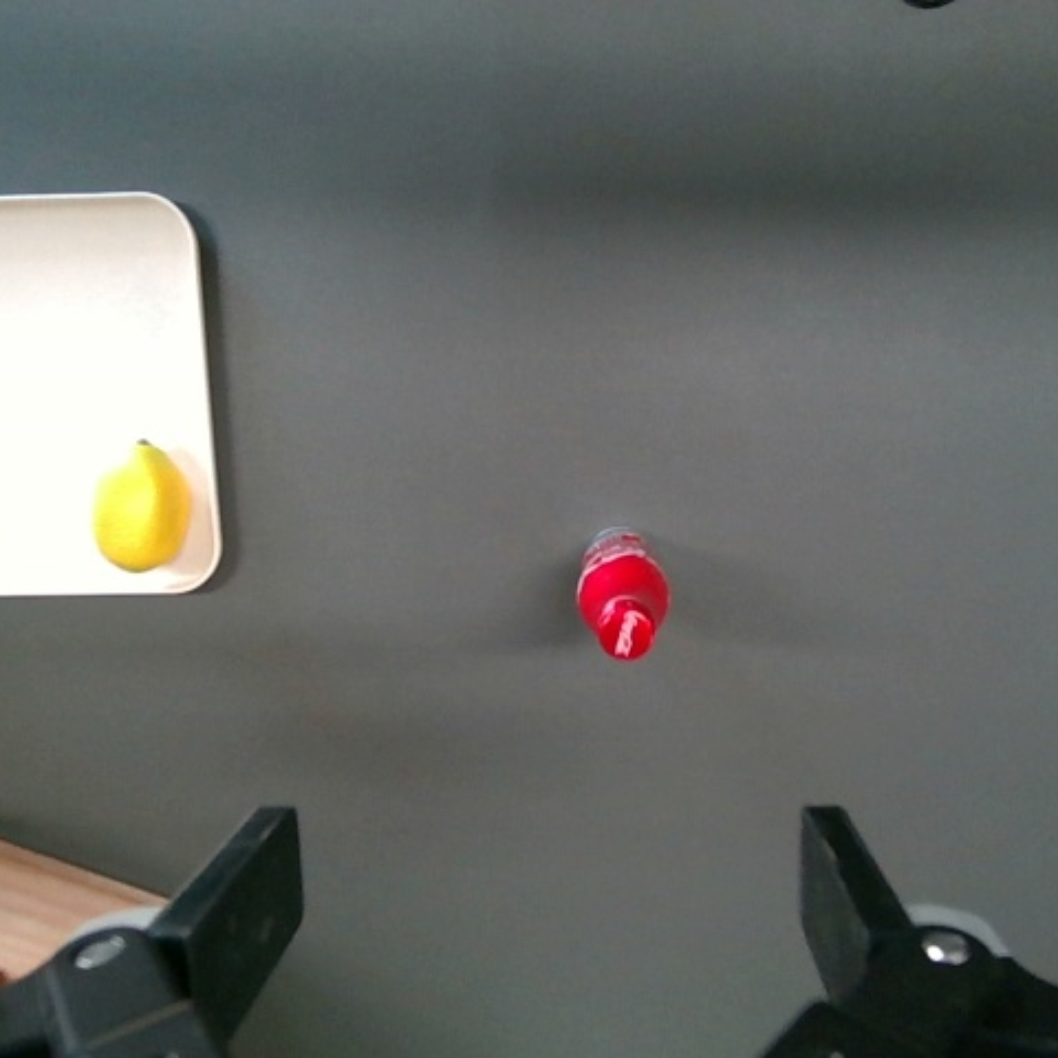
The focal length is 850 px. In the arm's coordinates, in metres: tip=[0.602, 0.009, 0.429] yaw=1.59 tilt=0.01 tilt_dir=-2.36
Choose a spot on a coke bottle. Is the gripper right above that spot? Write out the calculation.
Coke bottle: at (622, 598)
Spot straight below the gripper: (589, 533)
Gap right in the image ≈ 0.020 m
Gap up in the image ≈ -0.011 m
Image right, in the arm's axes = (cos(yaw), sin(yaw)) = (cos(1.59), sin(1.59)) = (-0.019, 1.000)
Image up, in the arm's axes = (-sin(yaw), cos(yaw)) = (-1.000, -0.019)
Move = gap right × image right + gap up × image up = 0.020 × (-0.019, 1.000) + (-0.011) × (-1.000, -0.019) = (0.011, 0.020) m
Target = tip + move = (0.602, 0.009) + (0.011, 0.020) = (0.613, 0.029) m
Distance to move = √(0.011² + 0.020²) = 0.023 m
Lined up (within 0.02 m)? 0.023 ≥ 0.02, so no
